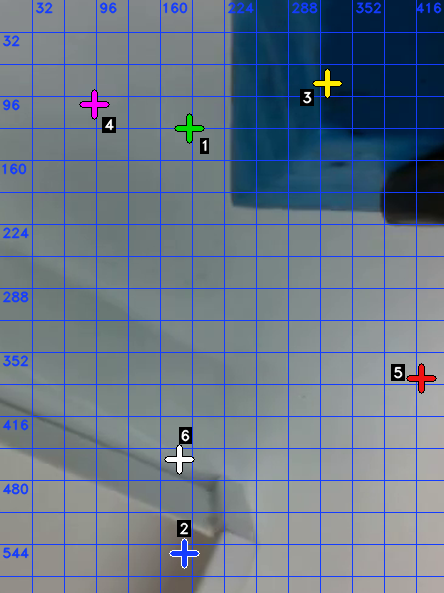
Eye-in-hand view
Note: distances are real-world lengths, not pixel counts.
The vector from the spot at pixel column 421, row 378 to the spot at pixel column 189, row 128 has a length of 13.8 centimeters.
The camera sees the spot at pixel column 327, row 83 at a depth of 9.9 centimeters.
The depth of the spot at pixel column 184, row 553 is 29.0 centimeters.
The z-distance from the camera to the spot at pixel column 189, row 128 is 30.6 centimeters.
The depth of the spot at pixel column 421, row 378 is 29.2 centimeters.
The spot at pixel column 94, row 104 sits 30.9 centimeters from the camera.
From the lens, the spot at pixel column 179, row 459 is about 29.4 centimeters away.
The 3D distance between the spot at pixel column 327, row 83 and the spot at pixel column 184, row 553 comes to 23.2 centimeters.
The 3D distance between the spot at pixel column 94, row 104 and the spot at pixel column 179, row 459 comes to 14.9 centimeters.
